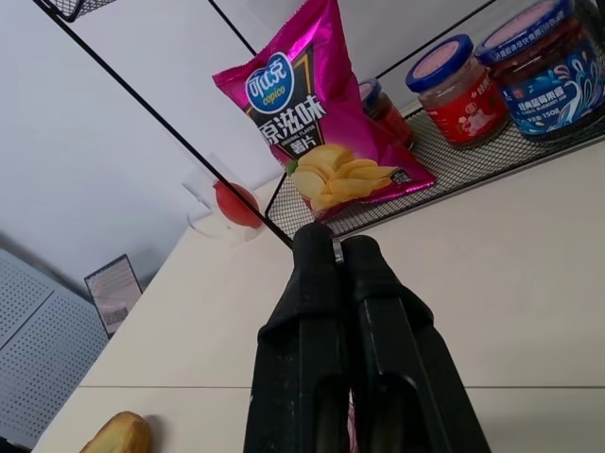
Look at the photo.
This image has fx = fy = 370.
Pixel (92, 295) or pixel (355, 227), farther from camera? pixel (92, 295)
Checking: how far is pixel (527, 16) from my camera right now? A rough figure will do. 0.24 m
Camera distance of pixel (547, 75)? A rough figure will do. 0.23 m
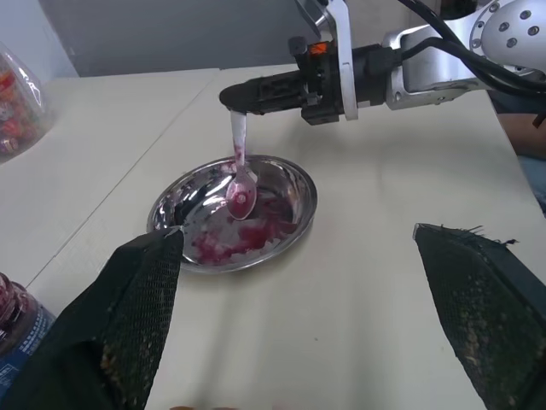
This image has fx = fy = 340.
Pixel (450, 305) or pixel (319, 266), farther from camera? pixel (319, 266)
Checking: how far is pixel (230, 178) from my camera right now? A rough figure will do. 0.31 m
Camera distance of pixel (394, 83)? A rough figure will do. 0.24 m
